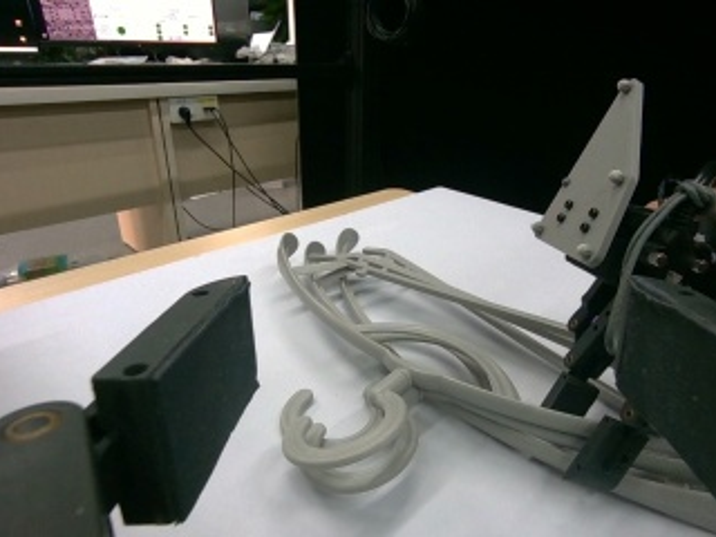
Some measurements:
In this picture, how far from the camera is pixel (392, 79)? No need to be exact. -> That's 1.4 m.
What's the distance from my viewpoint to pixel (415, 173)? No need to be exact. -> 1.5 m.
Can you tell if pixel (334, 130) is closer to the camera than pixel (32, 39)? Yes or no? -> Yes
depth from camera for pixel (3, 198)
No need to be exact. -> The depth is 1.5 m.
